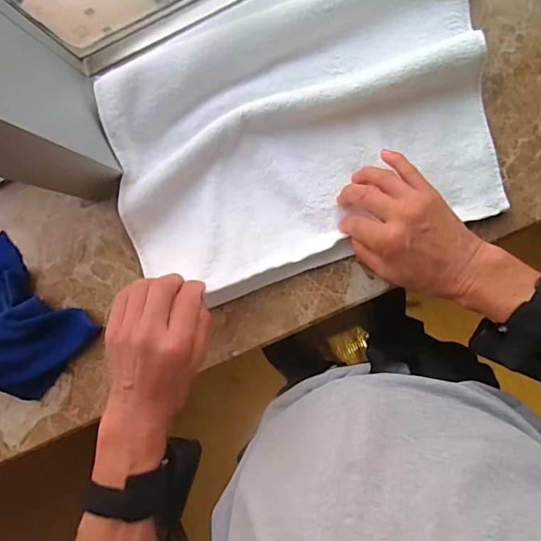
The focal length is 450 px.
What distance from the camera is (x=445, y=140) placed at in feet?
1.433

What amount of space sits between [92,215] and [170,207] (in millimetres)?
102

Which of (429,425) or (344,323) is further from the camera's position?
(344,323)

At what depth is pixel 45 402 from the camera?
50.4cm

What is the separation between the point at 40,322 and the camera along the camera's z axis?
1.566ft

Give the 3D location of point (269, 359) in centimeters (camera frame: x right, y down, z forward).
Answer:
(-0.2, 25.4, 128.7)

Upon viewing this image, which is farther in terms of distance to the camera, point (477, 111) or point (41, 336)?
point (41, 336)

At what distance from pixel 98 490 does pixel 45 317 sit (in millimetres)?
192

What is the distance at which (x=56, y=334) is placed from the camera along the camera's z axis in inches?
19.12

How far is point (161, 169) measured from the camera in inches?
18.25

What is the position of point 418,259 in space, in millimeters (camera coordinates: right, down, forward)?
(127, -9, 373)

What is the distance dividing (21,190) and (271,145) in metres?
0.287

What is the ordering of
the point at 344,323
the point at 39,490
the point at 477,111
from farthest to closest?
the point at 344,323 > the point at 39,490 > the point at 477,111

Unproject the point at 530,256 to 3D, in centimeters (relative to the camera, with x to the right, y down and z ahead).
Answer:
(74.1, -3.9, 122.4)

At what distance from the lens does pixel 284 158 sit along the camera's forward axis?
1.514ft

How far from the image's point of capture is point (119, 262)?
0.497 meters

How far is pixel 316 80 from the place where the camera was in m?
0.458

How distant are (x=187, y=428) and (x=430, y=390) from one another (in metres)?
1.044

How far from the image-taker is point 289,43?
444 mm

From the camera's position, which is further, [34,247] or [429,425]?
[34,247]

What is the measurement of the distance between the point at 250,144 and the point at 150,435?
0.954ft

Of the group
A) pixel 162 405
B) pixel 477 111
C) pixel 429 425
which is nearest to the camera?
pixel 429 425

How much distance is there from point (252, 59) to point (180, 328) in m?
0.280
